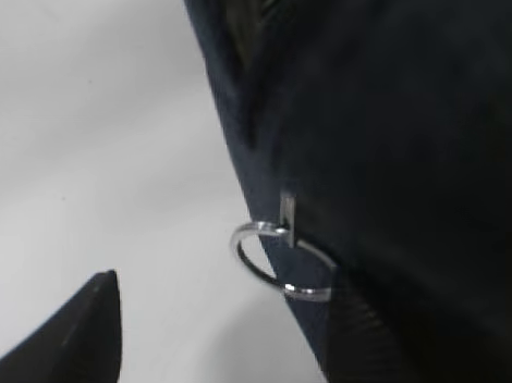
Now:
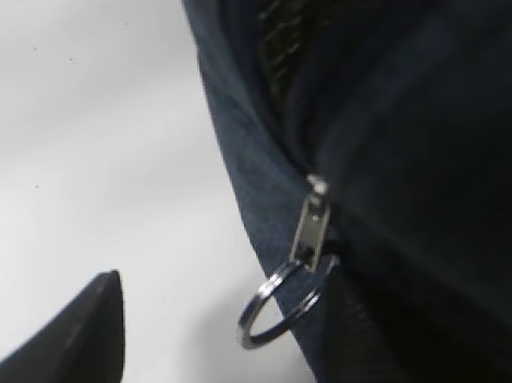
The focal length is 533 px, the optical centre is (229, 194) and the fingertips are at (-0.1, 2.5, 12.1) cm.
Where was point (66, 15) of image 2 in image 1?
[90, 37]
